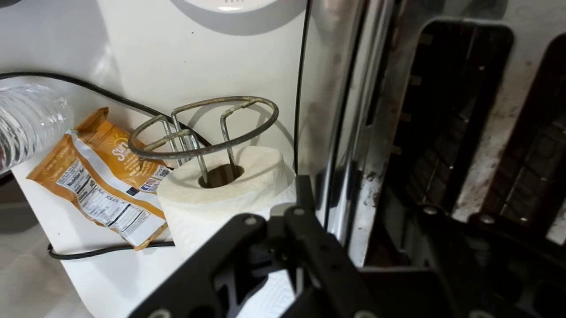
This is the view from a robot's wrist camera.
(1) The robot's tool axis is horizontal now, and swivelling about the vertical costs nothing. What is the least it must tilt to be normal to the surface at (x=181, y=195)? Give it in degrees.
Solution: 18°.
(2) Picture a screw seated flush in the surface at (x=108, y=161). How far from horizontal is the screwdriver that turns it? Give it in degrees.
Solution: 83°.
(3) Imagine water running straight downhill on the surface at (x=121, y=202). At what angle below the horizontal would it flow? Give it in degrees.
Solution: 19°.
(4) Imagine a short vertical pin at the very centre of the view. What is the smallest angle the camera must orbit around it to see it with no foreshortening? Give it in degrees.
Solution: 64°.
